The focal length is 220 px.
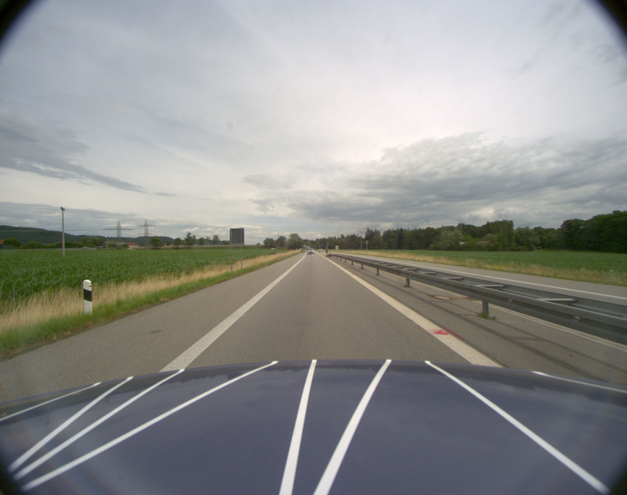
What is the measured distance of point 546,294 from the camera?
833 centimetres

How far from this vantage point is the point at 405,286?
996cm

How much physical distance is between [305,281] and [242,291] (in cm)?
327

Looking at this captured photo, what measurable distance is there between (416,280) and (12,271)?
3482 cm

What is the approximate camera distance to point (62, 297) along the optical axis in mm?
11374

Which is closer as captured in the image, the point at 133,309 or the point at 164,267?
the point at 133,309

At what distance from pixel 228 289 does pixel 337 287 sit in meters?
4.73

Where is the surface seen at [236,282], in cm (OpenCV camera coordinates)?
(-409, 172, 1156)

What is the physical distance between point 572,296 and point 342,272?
10003mm

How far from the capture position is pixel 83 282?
1634cm

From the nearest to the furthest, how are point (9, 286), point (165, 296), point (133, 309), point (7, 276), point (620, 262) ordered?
point (133, 309), point (165, 296), point (9, 286), point (7, 276), point (620, 262)

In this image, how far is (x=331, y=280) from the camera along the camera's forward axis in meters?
11.4

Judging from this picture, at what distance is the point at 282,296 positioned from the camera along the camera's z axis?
7.90 metres

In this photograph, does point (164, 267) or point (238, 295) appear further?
point (164, 267)

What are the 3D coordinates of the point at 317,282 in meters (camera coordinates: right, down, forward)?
(0.15, 1.62, 10.92)

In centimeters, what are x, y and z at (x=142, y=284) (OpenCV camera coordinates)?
(-1159, 230, 1481)

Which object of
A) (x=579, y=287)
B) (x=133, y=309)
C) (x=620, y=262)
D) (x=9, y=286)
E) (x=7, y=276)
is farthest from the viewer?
(x=620, y=262)

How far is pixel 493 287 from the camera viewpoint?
9620mm

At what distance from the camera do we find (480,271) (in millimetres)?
15727

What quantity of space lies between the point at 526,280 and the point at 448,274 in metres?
3.62

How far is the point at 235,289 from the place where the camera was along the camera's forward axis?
9601 millimetres

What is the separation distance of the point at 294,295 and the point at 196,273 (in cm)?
2021

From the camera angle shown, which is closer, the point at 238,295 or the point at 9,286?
the point at 238,295
